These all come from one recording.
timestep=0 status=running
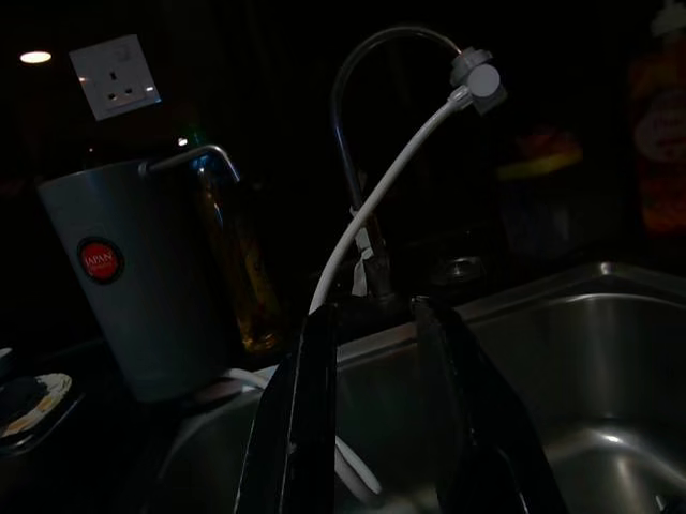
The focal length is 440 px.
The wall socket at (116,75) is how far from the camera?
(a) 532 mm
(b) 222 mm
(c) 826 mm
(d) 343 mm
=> a
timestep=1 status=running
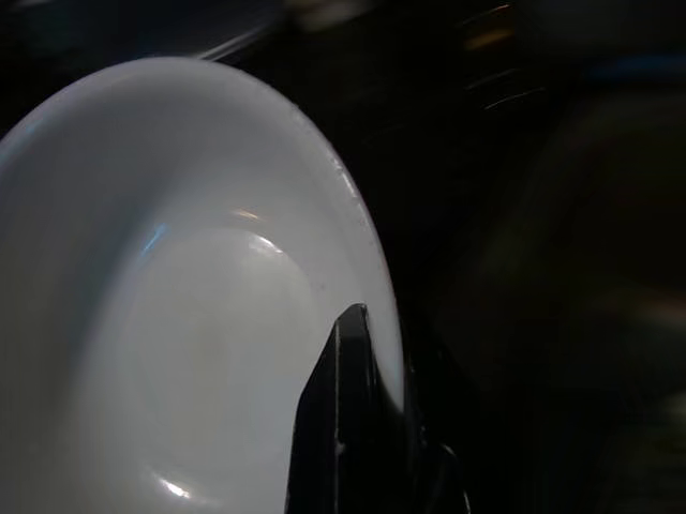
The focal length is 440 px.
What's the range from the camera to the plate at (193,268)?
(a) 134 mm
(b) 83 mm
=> a
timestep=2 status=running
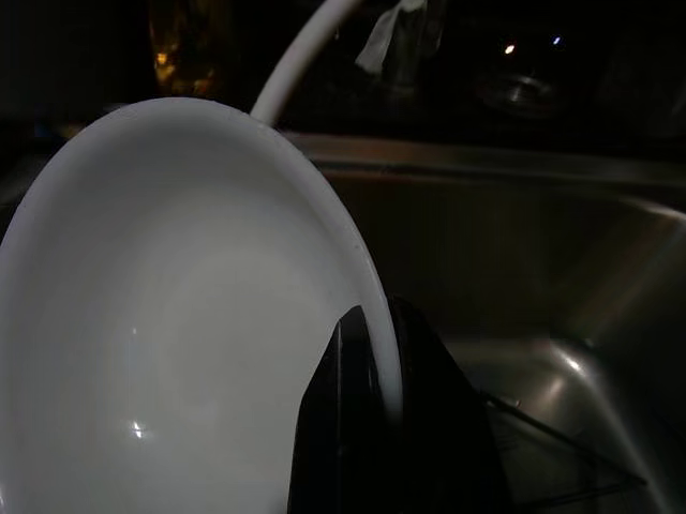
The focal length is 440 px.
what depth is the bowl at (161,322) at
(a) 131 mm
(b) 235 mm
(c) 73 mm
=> a
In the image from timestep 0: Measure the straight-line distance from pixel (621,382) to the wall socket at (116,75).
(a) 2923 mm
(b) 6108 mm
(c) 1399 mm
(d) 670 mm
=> d
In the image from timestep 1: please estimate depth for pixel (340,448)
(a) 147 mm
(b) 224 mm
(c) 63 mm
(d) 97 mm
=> c
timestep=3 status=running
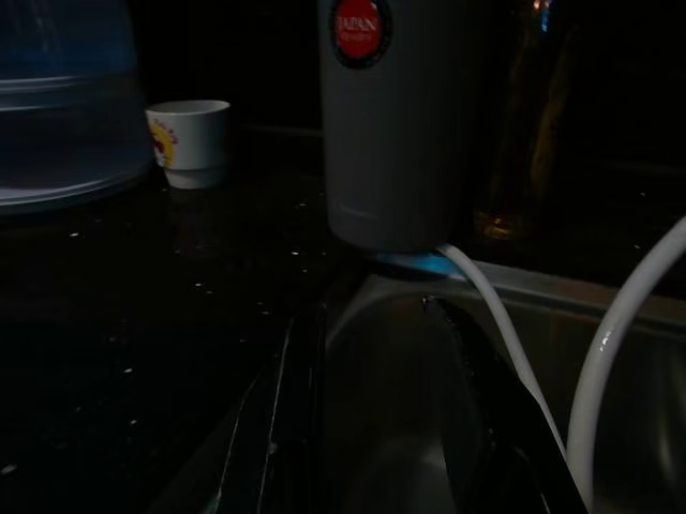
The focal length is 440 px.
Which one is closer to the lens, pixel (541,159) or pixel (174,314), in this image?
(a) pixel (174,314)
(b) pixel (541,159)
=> a
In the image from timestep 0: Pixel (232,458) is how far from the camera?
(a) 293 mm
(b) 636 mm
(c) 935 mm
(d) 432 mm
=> d
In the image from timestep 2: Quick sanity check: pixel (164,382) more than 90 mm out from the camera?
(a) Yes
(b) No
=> a
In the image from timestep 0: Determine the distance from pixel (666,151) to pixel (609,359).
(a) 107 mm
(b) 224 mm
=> b
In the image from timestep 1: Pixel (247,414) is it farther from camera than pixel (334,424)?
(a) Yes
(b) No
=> a
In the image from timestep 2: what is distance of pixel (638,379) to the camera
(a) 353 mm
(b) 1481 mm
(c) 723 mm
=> a
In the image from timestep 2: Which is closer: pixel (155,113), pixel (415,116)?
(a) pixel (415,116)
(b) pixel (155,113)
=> b
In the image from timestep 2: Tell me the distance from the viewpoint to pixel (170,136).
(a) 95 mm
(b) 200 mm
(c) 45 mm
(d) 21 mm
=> a
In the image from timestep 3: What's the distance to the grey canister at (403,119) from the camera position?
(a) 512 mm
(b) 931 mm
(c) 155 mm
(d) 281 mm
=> d
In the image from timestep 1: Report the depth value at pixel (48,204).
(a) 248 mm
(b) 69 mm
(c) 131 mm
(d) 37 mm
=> c
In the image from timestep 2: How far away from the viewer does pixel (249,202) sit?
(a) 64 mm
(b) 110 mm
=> b
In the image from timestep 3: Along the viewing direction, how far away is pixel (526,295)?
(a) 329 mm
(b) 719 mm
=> a
